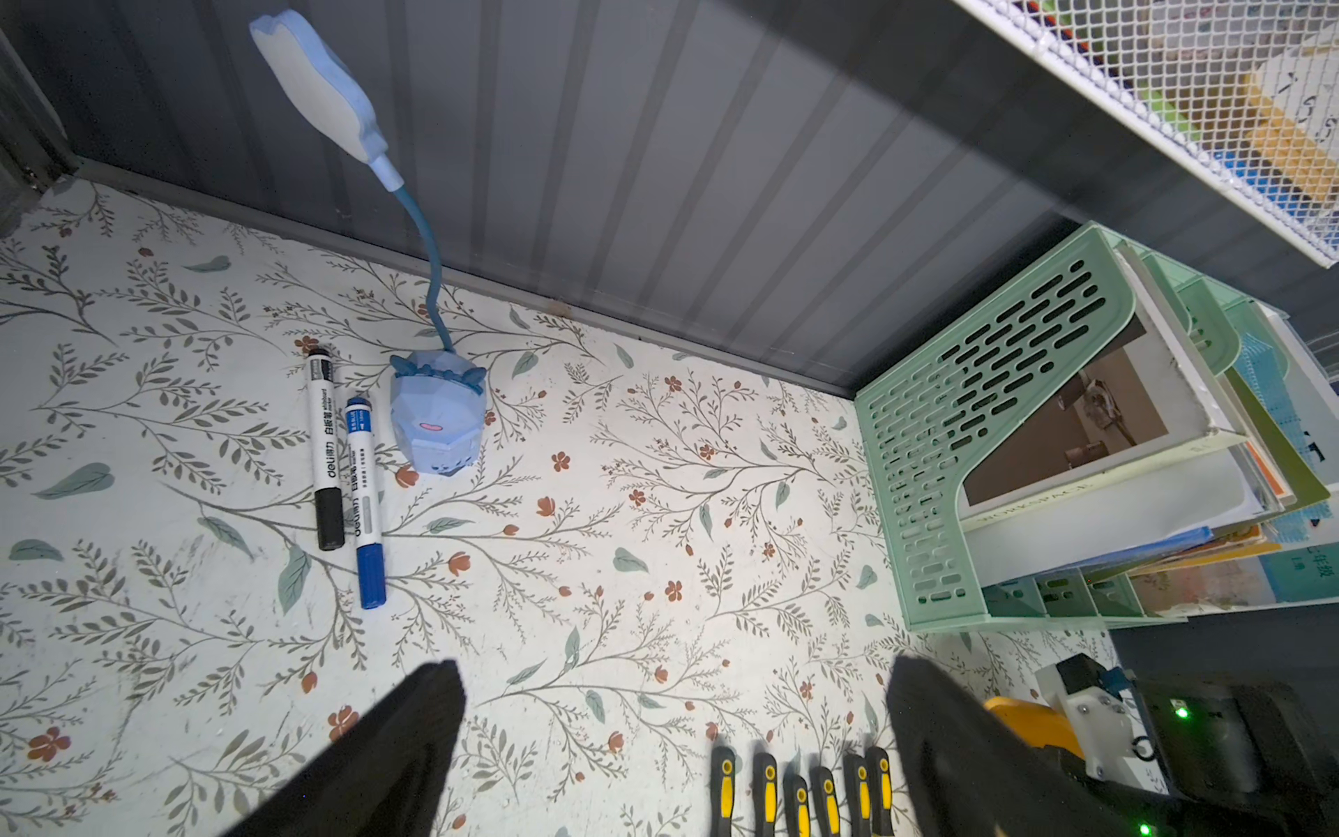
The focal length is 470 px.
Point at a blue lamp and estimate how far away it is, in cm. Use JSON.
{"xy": [439, 405], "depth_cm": 29.3}
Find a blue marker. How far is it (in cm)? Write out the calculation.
Position in the image: (360, 411)
Edge pixels: (356, 397), (373, 607)
Size in pixels = sqrt((373 - 356)^2 + (607 - 397)^2) = 211 px
Physical size ≈ 14.0 cm
Distance from the camera = focal length * physical size / size in pixels = 470 * 14.0 / 211 = 31.2 cm
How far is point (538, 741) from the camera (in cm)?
31.4
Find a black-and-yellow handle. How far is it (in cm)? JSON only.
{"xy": [722, 757], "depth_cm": 34.3}
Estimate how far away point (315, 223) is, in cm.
42.3
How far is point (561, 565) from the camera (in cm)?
36.6
